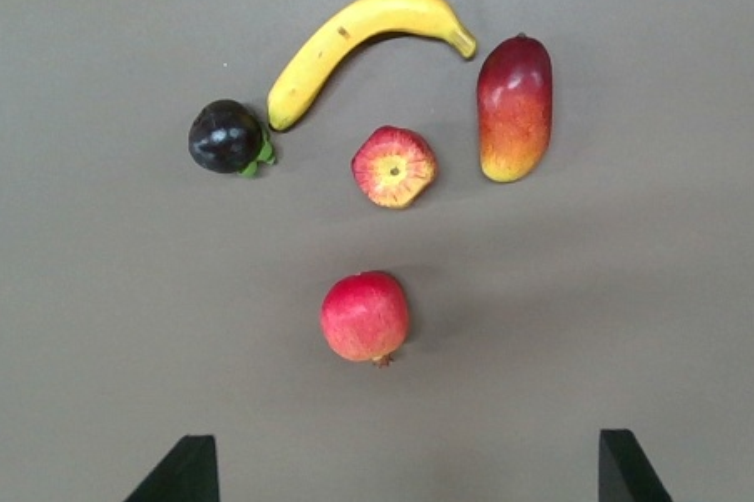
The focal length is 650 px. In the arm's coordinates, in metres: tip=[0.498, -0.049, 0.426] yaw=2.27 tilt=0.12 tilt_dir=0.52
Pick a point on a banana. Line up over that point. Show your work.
Banana: at (346, 32)
Spot straight below the gripper: (453, 172)
Gap right in the image ≈ -0.086 m
Gap up in the image ≈ 0.123 m
Image right, in the arm's axes = (cos(yaw), sin(yaw)) = (cos(2.27), sin(2.27)) = (-0.644, 0.765)
Image up, in the arm's axes = (-sin(yaw), cos(yaw)) = (-0.765, -0.644)
Move = gap right * image right + gap up * image up = -0.086 * (-0.644, 0.765) + 0.123 * (-0.765, -0.644) = (-0.039, -0.145) m
Goal = tip + move = (0.498, -0.049) + (-0.039, -0.145) = (0.459, -0.194) m
Distance to move = sqrt((-0.039)^2 + (-0.145)^2) = 0.150 m
Lined up to begin with (within 0.02 m)? 0.150 >= 0.02, so no
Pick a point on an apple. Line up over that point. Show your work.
Apple: at (394, 165)
Spot straight below the gripper: (453, 172)
Gap right in the image ≈ -0.047 m
Gap up in the image ≈ 0.016 m
Image right, in the arm's axes = (cos(yaw), sin(yaw)) = (cos(2.27), sin(2.27)) = (-0.644, 0.765)
Image up, in the arm's axes = (-sin(yaw), cos(yaw)) = (-0.765, -0.644)
Move = gap right * image right + gap up * image up = -0.047 * (-0.644, 0.765) + 0.016 * (-0.765, -0.644) = (0.018, -0.046) m
Goal = tip + move = (0.498, -0.049) + (0.018, -0.046) = (0.516, -0.095) m
Distance to move = sqrt(0.018^2 + (-0.046)^2) = 0.049 m
Lined up to begin with (within 0.02 m)? 0.049 >= 0.02, so no
